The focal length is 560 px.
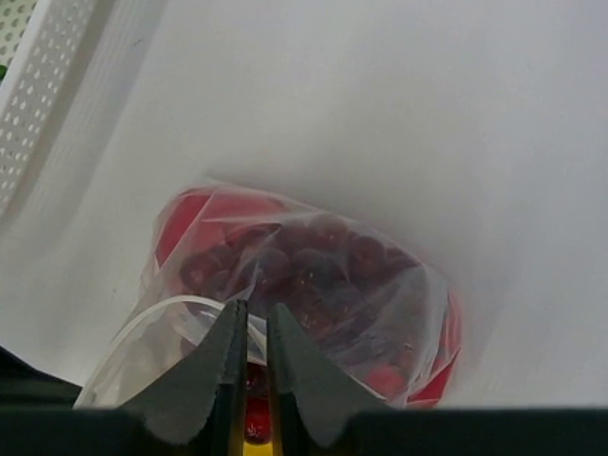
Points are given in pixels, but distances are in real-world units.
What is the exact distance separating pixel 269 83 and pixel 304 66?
1.10 inches

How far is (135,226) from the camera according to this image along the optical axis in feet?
1.300

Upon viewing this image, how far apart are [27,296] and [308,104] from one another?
25.0 centimetres

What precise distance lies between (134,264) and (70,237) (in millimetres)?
54

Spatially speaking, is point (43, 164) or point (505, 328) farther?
point (43, 164)

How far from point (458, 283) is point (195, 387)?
31.4cm

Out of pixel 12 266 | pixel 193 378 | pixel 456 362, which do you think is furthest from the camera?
pixel 12 266

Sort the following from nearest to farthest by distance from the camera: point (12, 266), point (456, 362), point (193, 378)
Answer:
point (193, 378), point (456, 362), point (12, 266)

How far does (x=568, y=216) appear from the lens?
1.238ft

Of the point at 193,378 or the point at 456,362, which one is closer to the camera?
the point at 193,378

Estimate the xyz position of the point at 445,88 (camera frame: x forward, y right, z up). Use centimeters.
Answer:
(39.3, 9.7, 9.6)

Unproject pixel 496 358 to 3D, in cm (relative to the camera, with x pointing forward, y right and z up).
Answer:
(36.9, 12.5, -8.5)

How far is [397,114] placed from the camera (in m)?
0.393

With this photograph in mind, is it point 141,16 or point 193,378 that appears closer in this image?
point 193,378

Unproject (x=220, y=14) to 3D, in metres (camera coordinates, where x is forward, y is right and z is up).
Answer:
(0.412, -0.062, 0.158)

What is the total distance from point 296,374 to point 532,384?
0.319 metres

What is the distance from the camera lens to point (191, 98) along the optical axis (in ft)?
1.330

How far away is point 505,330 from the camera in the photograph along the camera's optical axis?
37.1 cm

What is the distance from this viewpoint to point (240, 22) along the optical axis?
410 millimetres

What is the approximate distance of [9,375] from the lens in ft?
0.695

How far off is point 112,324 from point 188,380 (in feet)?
1.067

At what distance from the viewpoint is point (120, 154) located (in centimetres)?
40.4

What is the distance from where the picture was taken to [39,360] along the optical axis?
39.0cm
